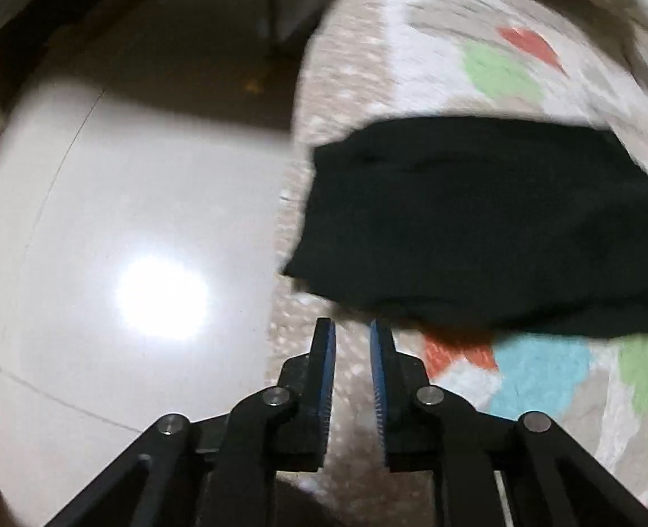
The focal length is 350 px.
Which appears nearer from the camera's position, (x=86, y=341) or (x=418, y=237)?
(x=418, y=237)

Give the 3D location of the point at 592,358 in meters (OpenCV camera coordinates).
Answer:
(0.193, 0.075, 0.190)

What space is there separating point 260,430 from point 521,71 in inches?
14.80

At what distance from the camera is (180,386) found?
46.2cm

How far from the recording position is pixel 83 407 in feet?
1.374

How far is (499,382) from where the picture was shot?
18.0cm

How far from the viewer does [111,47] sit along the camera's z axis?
63.2 centimetres

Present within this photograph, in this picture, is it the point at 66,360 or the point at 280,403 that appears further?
the point at 66,360

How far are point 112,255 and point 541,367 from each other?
0.591m

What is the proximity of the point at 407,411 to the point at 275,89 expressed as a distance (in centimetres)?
69.2

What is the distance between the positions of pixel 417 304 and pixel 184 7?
98.8cm

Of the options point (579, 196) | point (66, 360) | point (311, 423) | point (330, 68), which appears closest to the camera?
point (311, 423)

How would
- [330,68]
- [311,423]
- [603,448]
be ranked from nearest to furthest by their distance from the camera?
[311,423] < [603,448] < [330,68]

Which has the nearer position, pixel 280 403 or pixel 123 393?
pixel 280 403

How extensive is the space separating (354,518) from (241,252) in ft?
1.419

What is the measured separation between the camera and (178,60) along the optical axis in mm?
640

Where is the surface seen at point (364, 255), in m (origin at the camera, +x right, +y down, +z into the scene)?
(0.024, -0.005, 0.205)

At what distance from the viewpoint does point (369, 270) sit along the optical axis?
0.665 ft

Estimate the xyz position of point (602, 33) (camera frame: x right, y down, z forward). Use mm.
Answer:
(443, -364, 325)

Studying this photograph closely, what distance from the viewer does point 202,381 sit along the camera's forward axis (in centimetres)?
47.1

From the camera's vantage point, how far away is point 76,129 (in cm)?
55.8

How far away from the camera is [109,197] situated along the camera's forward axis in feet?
1.742

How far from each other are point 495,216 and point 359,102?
0.140m
